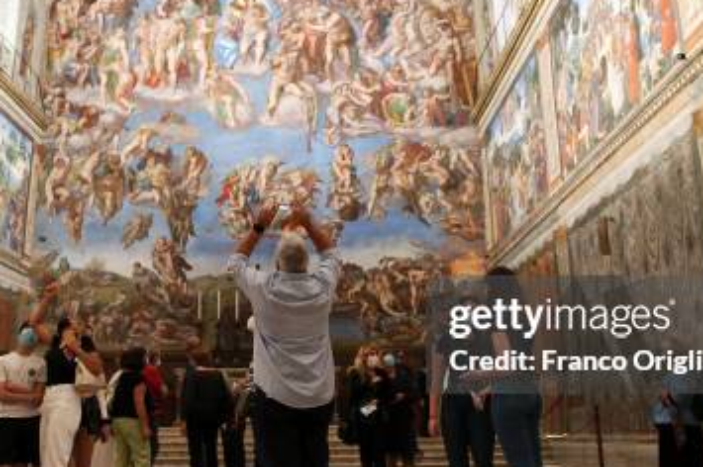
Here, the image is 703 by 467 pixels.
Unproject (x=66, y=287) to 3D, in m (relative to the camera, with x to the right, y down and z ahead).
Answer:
(-6.98, 1.33, 20.23)

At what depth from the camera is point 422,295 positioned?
66.9 ft

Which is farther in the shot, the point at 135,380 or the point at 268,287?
the point at 135,380

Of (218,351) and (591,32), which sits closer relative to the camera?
(591,32)

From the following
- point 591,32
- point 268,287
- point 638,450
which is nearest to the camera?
point 268,287

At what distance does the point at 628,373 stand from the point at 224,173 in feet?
42.9

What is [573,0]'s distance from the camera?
1340 centimetres

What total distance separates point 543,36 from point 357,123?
7250mm

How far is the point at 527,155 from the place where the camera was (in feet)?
54.6

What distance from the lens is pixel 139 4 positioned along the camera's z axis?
73.4ft

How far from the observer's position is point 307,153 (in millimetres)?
21467

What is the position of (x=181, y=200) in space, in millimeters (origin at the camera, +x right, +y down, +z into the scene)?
(-4318, -832, 20977)

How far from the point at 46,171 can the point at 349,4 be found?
9.18m

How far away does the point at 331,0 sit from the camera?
2251 cm

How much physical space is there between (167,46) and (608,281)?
14.4 m

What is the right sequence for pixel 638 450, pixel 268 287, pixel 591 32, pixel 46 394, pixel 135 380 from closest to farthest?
pixel 268 287
pixel 46 394
pixel 135 380
pixel 638 450
pixel 591 32

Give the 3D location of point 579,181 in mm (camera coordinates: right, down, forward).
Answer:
(3574, -834, 13287)

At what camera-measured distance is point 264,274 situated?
12.9 ft

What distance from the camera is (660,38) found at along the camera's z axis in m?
10.2

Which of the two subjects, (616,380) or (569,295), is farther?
(569,295)

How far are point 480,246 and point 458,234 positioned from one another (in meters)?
0.61

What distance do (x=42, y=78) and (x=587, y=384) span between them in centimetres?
1622

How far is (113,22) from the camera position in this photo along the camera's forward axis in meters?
22.2
